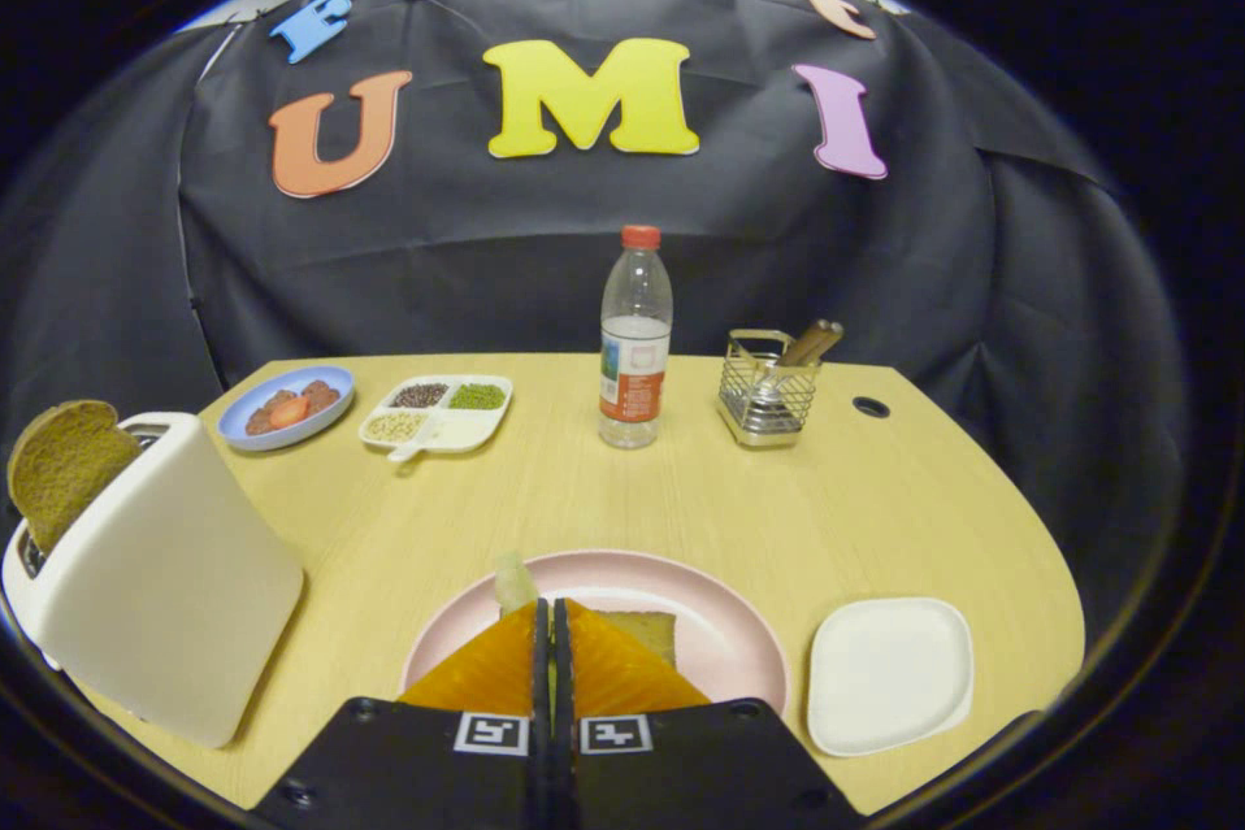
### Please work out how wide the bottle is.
61 mm

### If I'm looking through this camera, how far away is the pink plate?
208 mm

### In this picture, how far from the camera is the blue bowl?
556 mm

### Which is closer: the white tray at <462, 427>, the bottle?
The bottle

